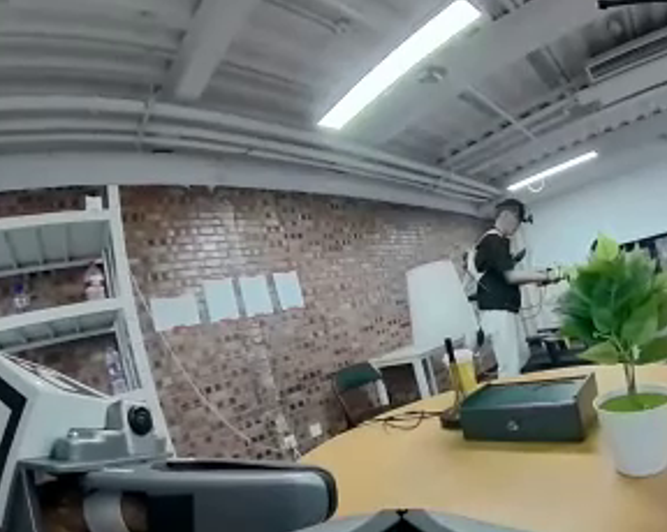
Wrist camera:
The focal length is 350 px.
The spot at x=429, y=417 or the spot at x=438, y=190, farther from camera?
Of the spot at x=429, y=417 and the spot at x=438, y=190, the one farther from the camera is the spot at x=438, y=190.
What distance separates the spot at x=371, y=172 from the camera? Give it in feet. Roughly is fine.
The camera is separated from the spot at x=371, y=172 by 12 feet.
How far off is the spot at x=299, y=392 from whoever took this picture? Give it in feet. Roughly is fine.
The range from the camera to the spot at x=299, y=392 is 9 feet.
